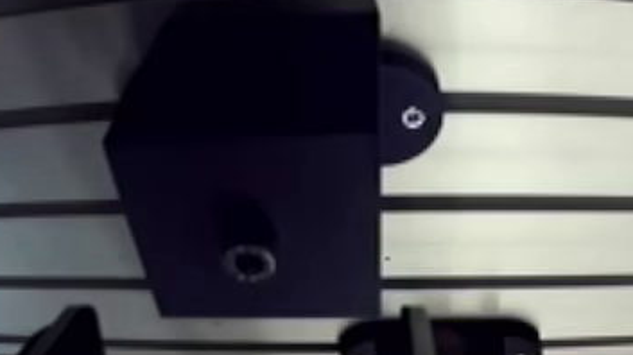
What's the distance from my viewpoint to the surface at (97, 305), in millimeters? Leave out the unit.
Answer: 336
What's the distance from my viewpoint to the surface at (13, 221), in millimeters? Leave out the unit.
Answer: 299
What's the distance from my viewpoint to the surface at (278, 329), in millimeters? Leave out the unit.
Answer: 338
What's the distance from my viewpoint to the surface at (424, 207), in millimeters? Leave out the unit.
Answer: 284
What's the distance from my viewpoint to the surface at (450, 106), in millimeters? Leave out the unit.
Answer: 252
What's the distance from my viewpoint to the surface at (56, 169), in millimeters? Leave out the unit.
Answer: 277
